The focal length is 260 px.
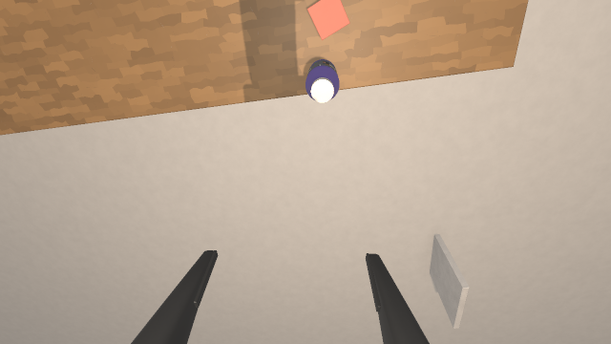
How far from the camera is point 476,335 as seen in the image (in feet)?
6.908

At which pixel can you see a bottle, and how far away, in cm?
(322,83), 33.5 cm

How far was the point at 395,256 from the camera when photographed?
5.659 ft

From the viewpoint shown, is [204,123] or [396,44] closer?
[396,44]

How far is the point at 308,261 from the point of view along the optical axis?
1794 millimetres

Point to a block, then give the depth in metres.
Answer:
[328, 16], 0.372 metres

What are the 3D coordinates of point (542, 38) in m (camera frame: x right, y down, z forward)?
(0.978, -0.549, 1.073)

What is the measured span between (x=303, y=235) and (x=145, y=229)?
1053mm

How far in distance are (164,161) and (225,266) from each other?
0.868m

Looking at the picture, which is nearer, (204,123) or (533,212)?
(204,123)

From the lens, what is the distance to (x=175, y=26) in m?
0.430

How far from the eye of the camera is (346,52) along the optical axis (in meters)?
0.434

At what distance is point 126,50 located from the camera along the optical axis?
1.485 feet

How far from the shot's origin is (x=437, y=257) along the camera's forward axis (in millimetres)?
1589

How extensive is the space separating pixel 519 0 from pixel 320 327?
2372mm

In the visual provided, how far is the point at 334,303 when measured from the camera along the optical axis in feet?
6.578

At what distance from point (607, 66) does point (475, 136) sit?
55.0cm

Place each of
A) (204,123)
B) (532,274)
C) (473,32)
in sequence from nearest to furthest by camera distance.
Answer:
(473,32)
(204,123)
(532,274)

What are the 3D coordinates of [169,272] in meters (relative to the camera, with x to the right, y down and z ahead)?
(-1.014, 0.751, 1.939)
